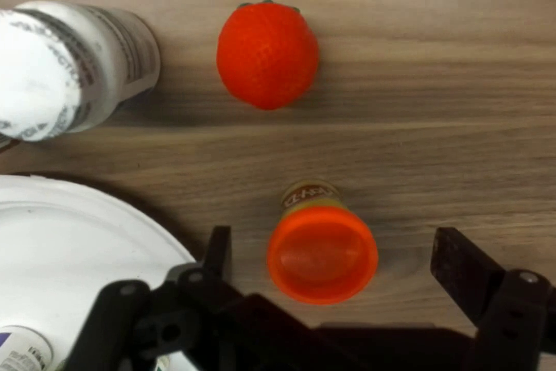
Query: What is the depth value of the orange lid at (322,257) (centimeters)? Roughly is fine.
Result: Approximately 18 centimeters
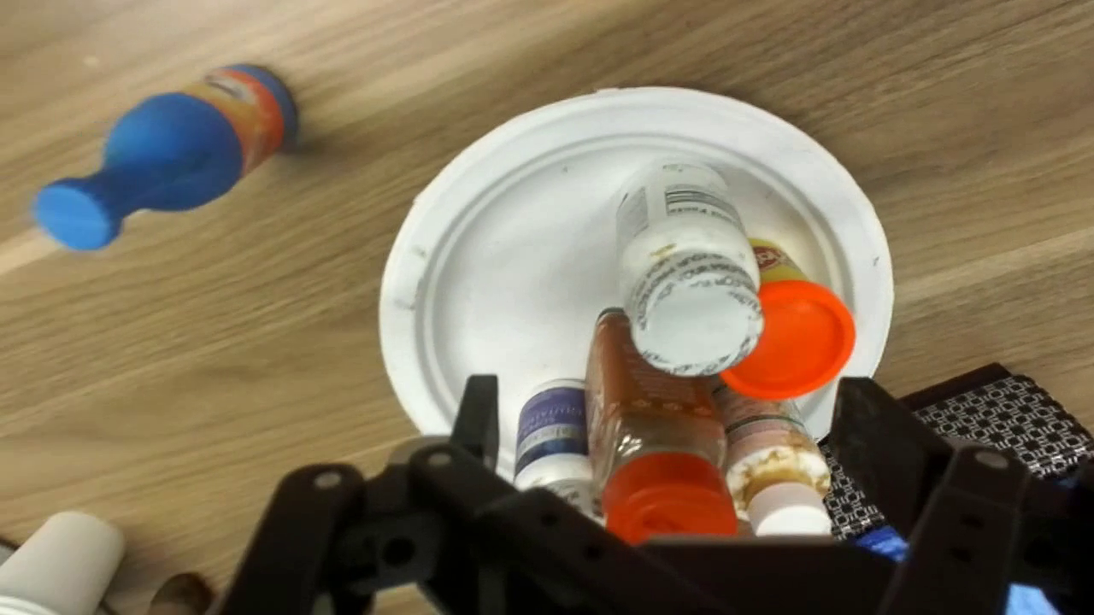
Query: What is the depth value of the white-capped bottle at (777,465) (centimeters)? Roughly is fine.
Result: Approximately 23 centimeters
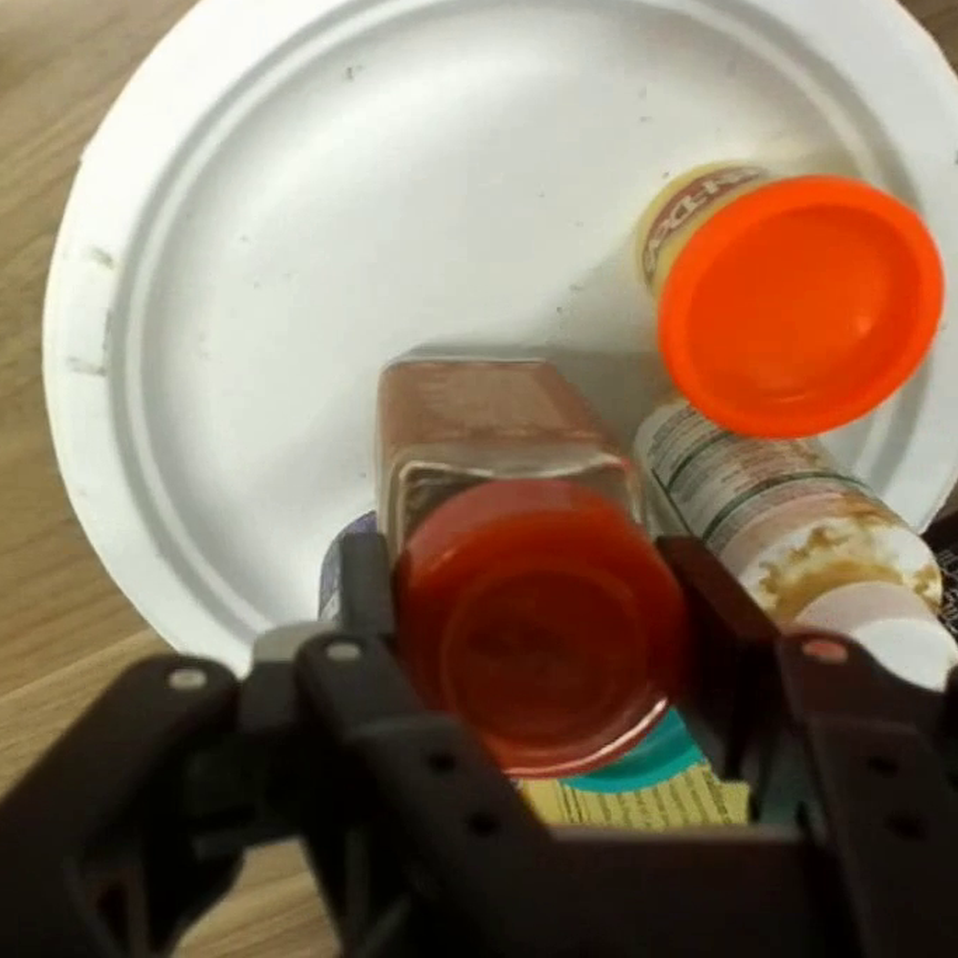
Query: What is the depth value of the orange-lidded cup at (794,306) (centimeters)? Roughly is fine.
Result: Approximately 19 centimeters
